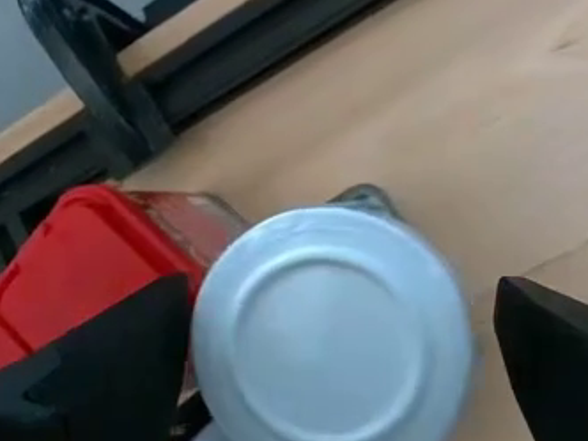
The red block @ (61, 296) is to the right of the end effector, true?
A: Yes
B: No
B
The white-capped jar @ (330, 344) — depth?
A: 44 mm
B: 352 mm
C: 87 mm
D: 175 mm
C
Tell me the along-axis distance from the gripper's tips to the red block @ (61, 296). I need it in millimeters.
15 mm.
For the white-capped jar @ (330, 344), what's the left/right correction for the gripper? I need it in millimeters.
2 mm to the left.
